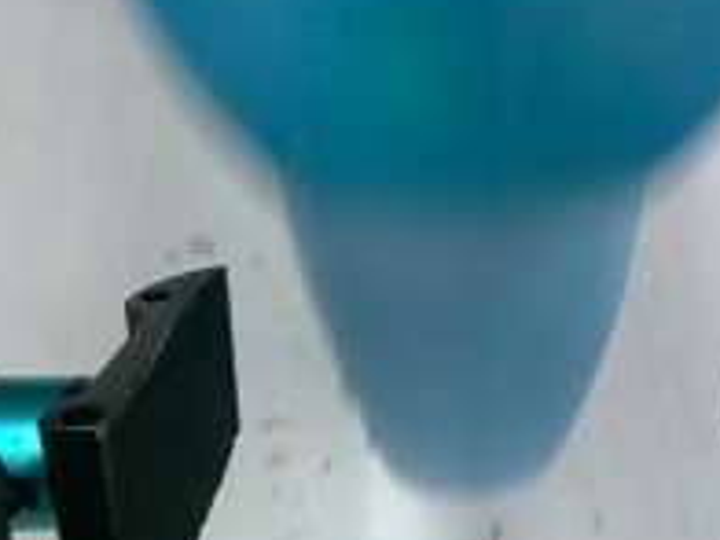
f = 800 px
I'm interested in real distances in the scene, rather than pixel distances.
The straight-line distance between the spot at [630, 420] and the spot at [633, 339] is 26 millimeters.
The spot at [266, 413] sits 244 millimeters from the camera.
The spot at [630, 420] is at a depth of 237 millimeters.
